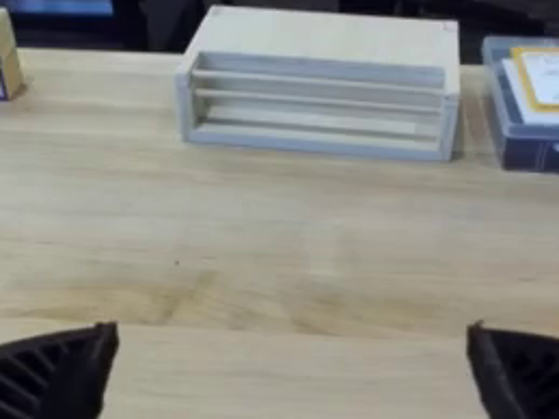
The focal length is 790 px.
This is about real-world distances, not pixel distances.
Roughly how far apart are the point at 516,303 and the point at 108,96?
344 mm

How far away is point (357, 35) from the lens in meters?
0.568

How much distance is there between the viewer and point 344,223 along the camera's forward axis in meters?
0.478

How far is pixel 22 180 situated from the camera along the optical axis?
1.682 feet

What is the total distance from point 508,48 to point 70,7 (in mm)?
1014

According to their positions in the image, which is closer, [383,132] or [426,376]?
[426,376]

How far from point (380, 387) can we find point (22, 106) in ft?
1.180

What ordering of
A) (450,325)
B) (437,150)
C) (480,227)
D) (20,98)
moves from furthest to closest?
(20,98), (437,150), (480,227), (450,325)

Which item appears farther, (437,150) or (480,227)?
(437,150)

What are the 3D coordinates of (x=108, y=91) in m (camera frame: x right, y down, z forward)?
(-0.129, -0.089, 0.609)

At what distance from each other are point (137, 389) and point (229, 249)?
11.3 centimetres

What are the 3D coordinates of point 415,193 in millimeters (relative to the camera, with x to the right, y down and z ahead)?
(87, -10, 505)

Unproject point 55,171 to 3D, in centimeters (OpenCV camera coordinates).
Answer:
(-14.6, -2.4, 52.0)

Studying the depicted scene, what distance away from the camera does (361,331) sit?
0.404 m

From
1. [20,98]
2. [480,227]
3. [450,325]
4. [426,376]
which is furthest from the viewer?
[20,98]

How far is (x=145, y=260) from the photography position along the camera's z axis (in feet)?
1.470

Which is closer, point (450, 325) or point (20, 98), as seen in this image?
point (450, 325)

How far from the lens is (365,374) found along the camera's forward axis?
14.91 inches

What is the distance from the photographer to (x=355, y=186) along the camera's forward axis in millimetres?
509

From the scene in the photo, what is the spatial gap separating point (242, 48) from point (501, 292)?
247 mm

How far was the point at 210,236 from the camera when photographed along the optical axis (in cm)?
46.7

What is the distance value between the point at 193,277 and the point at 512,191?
0.216 meters

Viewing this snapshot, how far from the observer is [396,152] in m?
0.534
